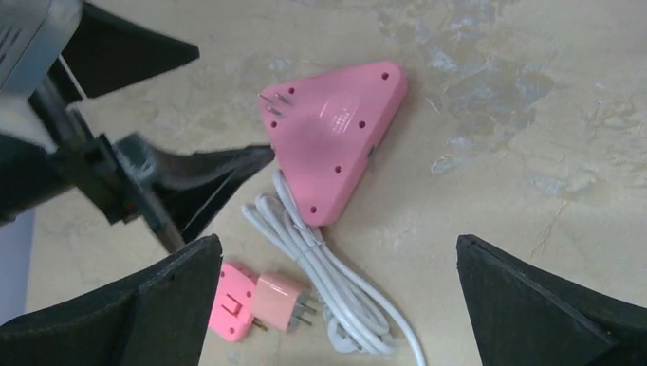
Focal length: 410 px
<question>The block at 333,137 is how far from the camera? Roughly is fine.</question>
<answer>35 cm</answer>
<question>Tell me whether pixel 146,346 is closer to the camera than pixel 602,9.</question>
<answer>yes</answer>
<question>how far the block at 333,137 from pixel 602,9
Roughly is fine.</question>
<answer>23 cm</answer>
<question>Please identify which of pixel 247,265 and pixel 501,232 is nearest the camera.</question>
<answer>pixel 501,232</answer>
